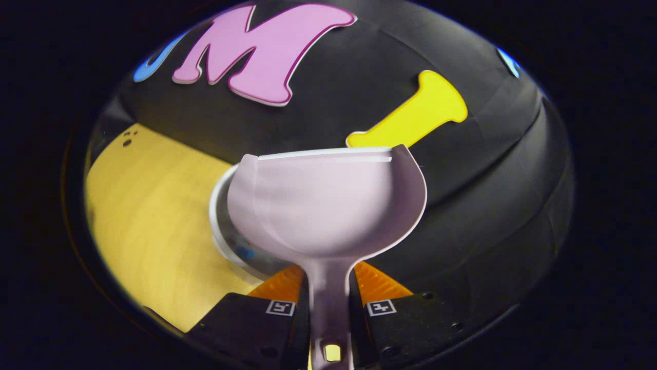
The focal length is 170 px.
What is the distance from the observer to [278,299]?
0.240 ft

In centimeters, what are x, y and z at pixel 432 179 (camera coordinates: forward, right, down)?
(39.3, 28.9, -3.0)

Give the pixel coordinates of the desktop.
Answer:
(148, 205)

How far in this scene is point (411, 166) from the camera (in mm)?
158

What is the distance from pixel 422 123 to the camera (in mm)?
266

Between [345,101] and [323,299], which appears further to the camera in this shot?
[345,101]

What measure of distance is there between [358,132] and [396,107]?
0.10 m

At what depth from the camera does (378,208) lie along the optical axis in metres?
0.16

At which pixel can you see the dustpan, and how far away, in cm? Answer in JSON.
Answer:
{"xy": [323, 205], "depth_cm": 17.0}

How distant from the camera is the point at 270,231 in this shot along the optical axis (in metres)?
0.16

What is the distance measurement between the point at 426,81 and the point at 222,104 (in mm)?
424

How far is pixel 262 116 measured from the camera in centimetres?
30.2

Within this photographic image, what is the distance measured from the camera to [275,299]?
2.85 inches

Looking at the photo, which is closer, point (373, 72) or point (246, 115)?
point (373, 72)

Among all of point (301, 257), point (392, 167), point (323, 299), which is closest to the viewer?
point (323, 299)

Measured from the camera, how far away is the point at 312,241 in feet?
0.51

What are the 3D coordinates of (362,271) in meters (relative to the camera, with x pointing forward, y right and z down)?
(0.110, 0.025, 0.072)

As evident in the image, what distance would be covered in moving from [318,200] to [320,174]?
0.109 ft

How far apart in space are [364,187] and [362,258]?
86 mm
